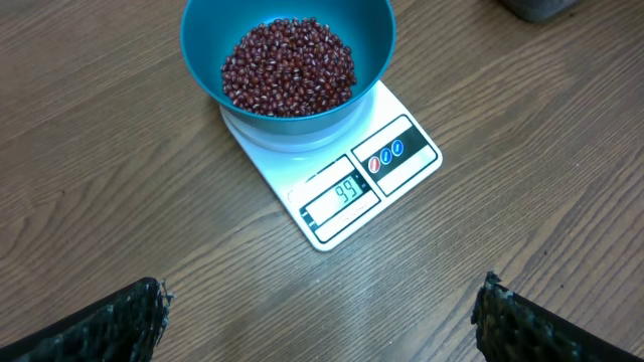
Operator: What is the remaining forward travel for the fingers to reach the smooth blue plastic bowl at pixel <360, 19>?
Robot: 264 mm
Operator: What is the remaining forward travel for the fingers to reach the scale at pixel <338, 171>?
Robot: 206 mm
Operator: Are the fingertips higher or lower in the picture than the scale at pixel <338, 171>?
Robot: Lower
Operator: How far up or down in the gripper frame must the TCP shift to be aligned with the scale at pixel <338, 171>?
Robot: 52 mm down
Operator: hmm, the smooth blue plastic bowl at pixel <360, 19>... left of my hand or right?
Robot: Right
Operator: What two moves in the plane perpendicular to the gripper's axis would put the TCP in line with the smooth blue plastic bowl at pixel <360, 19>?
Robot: 34 mm to the right, then 75 mm up
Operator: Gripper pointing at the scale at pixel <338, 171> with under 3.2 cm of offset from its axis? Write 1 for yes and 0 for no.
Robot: 0
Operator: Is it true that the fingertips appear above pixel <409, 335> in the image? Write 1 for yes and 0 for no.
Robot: 1
